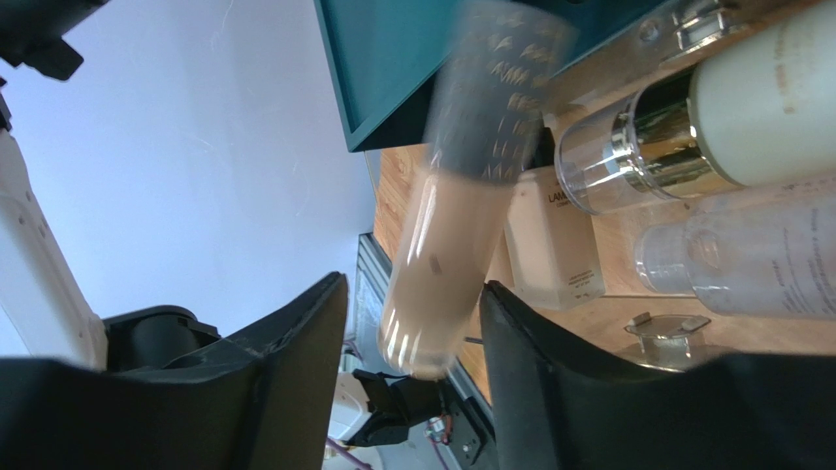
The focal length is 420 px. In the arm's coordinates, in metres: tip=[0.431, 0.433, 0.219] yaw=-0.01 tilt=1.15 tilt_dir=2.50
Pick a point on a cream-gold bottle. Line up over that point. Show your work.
Cream-gold bottle: pixel (746, 108)
Going straight down, the gripper lands at: (410, 282)
Offset right in the image: about 0.063 m
Offset up in the image: about 0.059 m
Image right, in the arm's axes = (cos(yaw), sin(yaw)) = (cos(-0.01), sin(-0.01)) = (1.000, -0.010)
Image up, in the arm's axes = (-sin(yaw), cos(yaw)) = (0.010, 1.000)
Move = offset right * image right + offset up * image up = 0.063 * (1.000, -0.010) + 0.059 * (0.010, 1.000) = (0.064, 0.058) m
New position = tip + move = (0.431, 0.433) + (0.064, 0.058) = (0.495, 0.491) m
Distance to move = sqrt(0.064^2 + 0.058^2) = 0.086 m
Already lined up (within 0.02 m)? 0.086 >= 0.02, so no
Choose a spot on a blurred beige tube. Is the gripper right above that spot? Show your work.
Blurred beige tube: pixel (442, 265)
Going straight down, the gripper lands at: (410, 282)
Offset right in the image: about 0.012 m
Offset up in the image: about 0.009 m
Image right, in the arm's axes = (cos(yaw), sin(yaw)) = (cos(-0.01), sin(-0.01)) = (1.000, -0.010)
Image up, in the arm's axes = (-sin(yaw), cos(yaw)) = (0.010, 1.000)
Move = offset right * image right + offset up * image up = 0.012 * (1.000, -0.010) + 0.009 * (0.010, 1.000) = (0.012, 0.009) m
New position = tip + move = (0.431, 0.433) + (0.012, 0.009) = (0.443, 0.442) m
Distance to move = sqrt(0.012^2 + 0.009^2) = 0.015 m
Lined up (within 0.02 m)? 0.015 < 0.02, so yes
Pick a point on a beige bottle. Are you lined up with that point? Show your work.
Beige bottle: pixel (555, 245)
Going straight down, the gripper lands at: (410, 282)
Offset right in the image: about -0.017 m (measured in the arm's xy plane; from this camera angle, the point appears right of the landing spot)
Offset up in the image: about -0.007 m (measured in the arm's xy plane; from this camera angle, the point appears above the landing spot)
Image right, in the arm's axes = (cos(yaw), sin(yaw)) = (cos(-0.01), sin(-0.01)) = (1.000, -0.010)
Image up, in the arm's axes = (-sin(yaw), cos(yaw)) = (0.010, 1.000)
Move = offset right * image right + offset up * image up = -0.017 * (1.000, -0.010) + (-0.007) * (0.010, 1.000) = (-0.017, -0.007) m
New position = tip + move = (0.431, 0.433) + (-0.017, -0.007) = (0.414, 0.426) m
Distance to move = sqrt((-0.017)^2 + (-0.007)^2) = 0.018 m
Lined up (within 0.02 m)? 0.018 < 0.02, so yes
